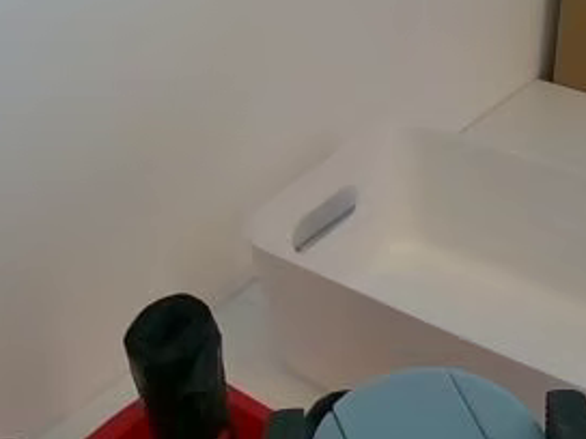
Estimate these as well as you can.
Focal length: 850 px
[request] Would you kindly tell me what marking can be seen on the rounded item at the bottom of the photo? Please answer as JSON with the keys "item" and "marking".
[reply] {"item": "rounded light blue item", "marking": "thin dark lines across its surface"}
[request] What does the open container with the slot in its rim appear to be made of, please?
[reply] Smooth plastic, it seems
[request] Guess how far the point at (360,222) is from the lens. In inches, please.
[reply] 26.7
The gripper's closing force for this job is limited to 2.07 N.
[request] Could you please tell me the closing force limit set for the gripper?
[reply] The gripper's closing force is limited to 2.07 N.
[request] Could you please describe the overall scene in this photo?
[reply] A white open-topped container with rounded corners sits on a pale surface next to a plain, light-coloured wall. In the foreground are a rounded light blue item, a dark upright piece and something bright red, some of which may belong to the gripper. Part of a brown object is visible at the top right.
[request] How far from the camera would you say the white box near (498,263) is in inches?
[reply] 26.4
